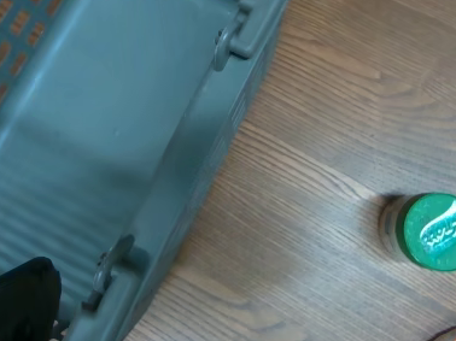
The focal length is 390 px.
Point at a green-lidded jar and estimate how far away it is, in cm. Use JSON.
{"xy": [428, 221], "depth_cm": 32.6}
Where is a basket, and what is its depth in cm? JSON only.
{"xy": [80, 36], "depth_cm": 44.2}
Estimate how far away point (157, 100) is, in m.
0.427
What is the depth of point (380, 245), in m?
0.406
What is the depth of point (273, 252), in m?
0.407
